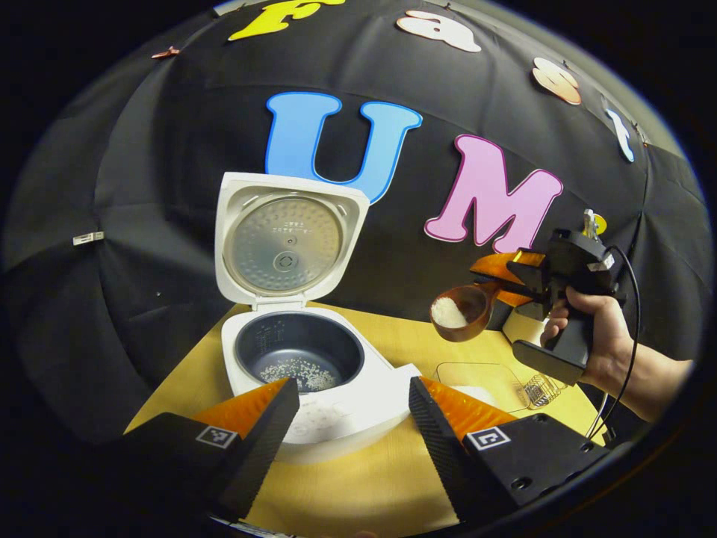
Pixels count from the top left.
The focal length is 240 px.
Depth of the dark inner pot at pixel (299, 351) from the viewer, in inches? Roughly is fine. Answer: The dark inner pot at pixel (299, 351) sits about 18 in away.
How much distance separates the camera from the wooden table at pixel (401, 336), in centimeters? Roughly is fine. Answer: I'd say 68 cm.
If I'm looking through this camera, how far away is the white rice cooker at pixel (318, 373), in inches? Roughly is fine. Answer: Roughly 16 in.
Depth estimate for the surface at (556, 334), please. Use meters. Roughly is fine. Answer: Looks like 0.18 m.
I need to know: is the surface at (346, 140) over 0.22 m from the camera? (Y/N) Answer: Y
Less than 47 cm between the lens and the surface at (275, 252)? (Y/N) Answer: Y
